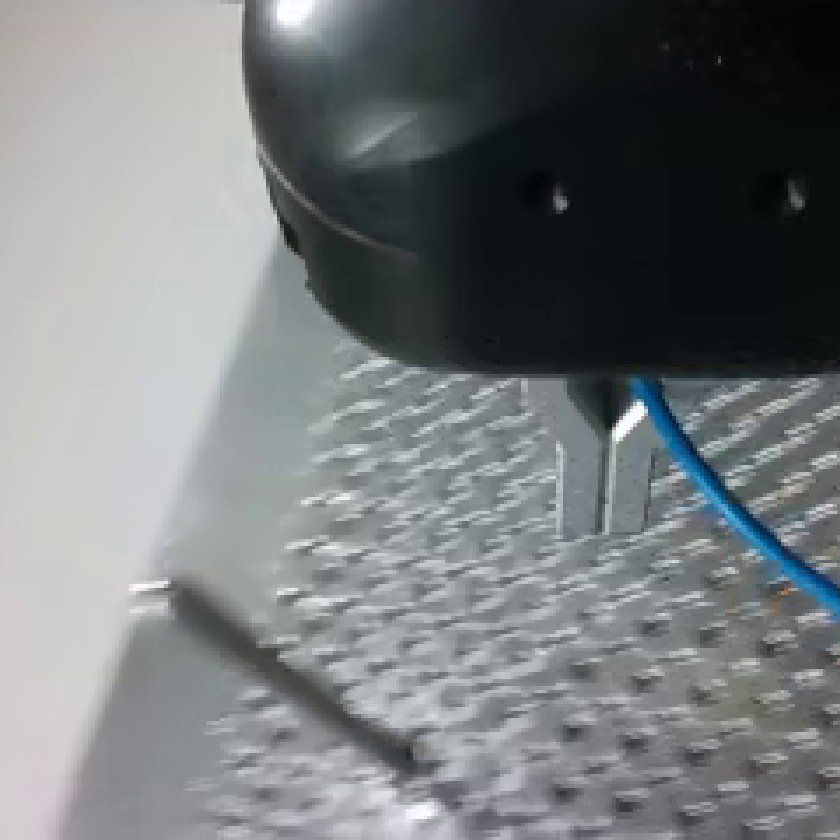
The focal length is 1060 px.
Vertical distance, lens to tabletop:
34.9 cm.
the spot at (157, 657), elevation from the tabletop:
0.0 cm.
